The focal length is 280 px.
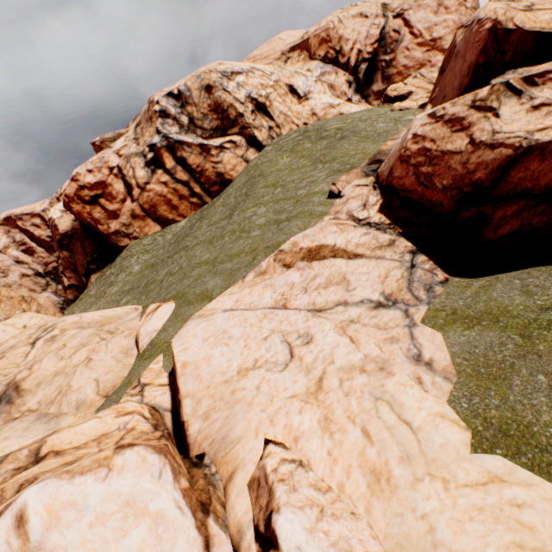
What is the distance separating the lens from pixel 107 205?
3500cm

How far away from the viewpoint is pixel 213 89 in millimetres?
32625

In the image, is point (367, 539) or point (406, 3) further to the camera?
point (406, 3)

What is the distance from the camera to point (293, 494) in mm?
4293

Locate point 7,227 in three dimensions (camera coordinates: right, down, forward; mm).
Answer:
(-51836, -9402, 53250)

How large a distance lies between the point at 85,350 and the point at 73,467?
1008cm

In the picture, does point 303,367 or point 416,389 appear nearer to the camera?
point 416,389

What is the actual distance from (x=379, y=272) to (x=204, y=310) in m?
6.19

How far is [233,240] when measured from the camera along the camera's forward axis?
17297 mm

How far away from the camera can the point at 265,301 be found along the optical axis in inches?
372

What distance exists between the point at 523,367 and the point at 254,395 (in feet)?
18.2

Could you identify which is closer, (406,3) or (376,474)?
(376,474)

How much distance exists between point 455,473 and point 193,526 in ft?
14.0

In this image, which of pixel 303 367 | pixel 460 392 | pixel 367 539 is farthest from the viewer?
pixel 303 367

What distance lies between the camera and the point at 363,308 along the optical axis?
8.35 metres

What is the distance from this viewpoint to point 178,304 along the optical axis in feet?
44.5

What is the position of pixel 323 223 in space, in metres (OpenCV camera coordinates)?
(1.91, -2.09, 11.03)

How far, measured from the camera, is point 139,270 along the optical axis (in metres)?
27.9

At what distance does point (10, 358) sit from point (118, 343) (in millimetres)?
5374

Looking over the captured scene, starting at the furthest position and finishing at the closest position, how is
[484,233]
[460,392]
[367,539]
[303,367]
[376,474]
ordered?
[484,233], [303,367], [460,392], [376,474], [367,539]

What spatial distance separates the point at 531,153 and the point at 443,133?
2552 mm

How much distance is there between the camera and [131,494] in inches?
154

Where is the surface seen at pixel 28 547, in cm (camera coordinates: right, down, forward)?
(-308, 338, 344)
